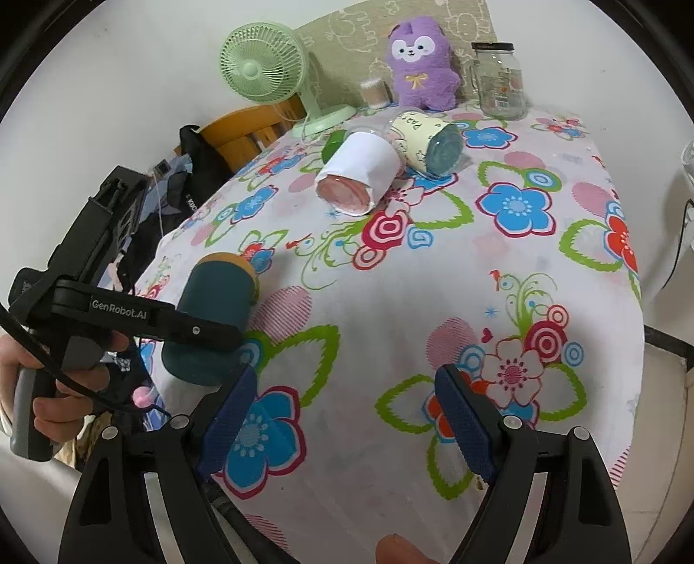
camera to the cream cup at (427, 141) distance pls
221 millimetres
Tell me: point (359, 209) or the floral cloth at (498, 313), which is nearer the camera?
the floral cloth at (498, 313)
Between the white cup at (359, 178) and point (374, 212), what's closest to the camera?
the white cup at (359, 178)
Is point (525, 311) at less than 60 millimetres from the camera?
no
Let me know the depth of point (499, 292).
162 millimetres
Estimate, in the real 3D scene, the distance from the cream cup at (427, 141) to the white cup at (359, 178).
81 millimetres
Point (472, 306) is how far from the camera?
165 millimetres
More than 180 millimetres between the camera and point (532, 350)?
no
